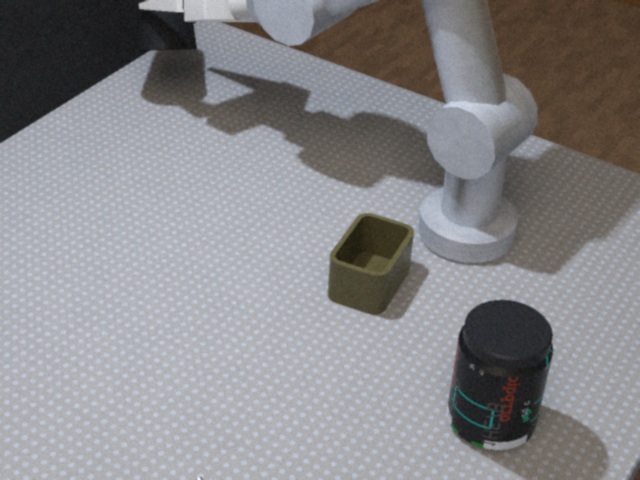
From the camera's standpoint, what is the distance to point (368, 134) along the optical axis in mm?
1495

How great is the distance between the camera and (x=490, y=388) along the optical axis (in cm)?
103.0

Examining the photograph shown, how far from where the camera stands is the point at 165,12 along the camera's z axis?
1.438 meters

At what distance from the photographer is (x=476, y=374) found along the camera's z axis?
40.58 inches

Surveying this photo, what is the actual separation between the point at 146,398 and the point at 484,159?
42.3cm

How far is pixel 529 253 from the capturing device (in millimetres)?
1316

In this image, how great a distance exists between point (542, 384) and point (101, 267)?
0.503 metres

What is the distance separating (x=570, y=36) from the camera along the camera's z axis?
10.914 ft

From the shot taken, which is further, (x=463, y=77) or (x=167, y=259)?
(x=167, y=259)

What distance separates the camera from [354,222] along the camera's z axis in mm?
1259

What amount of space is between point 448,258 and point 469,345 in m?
0.277

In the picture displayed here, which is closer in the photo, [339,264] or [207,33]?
[339,264]

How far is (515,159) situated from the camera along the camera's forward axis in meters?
1.464

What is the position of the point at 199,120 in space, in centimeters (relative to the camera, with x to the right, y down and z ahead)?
(-15.7, -15.5, 150.4)

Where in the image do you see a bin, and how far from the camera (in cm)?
(372, 254), 129.8 cm

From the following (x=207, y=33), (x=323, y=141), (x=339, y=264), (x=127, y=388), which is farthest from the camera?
(x=207, y=33)

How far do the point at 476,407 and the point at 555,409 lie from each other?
11.7 centimetres

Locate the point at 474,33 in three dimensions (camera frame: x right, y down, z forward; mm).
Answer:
(156, -209, 1172)
